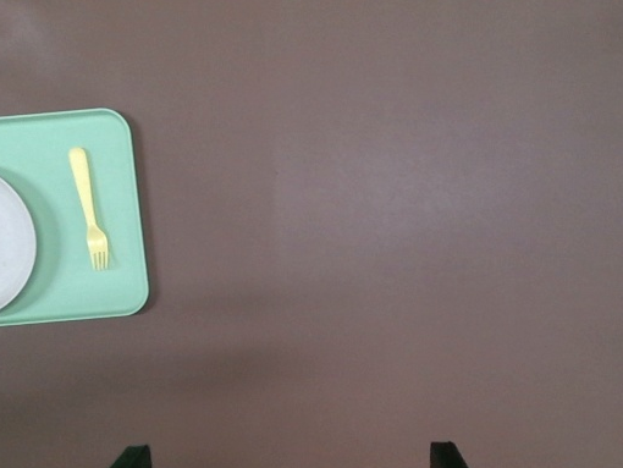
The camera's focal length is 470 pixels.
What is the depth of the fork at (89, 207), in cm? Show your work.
Physical span: about 16.0 cm
Edge pixels: (77, 146), (103, 269)
Span in the image = sqrt((103 - 77)^2 + (269 - 146)^2) = 126 px
Depth = focal length * physical span / span in the image = 470 * 16.0 / 126 = 59.7 cm
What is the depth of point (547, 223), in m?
0.615
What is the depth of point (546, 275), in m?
0.621
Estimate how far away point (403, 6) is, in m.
0.590
